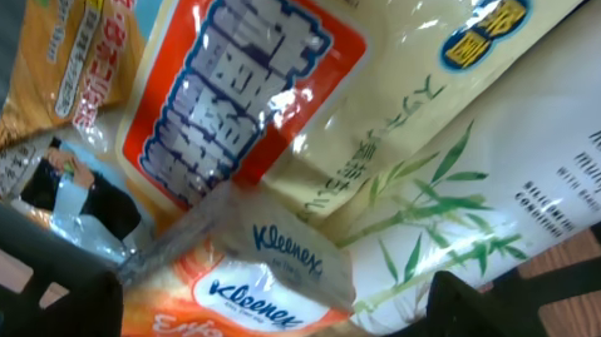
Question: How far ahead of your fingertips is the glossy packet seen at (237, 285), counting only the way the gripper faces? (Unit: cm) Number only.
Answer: 0.8

